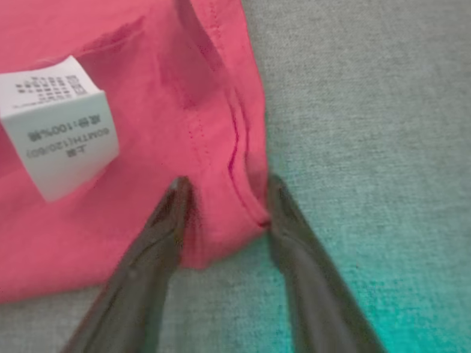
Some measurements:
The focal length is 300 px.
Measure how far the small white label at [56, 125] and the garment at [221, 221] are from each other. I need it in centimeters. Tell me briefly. Close to 5.7 cm.
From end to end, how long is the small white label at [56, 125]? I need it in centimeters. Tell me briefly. Best guess, 4.1 cm.
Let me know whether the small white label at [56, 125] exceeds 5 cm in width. No.
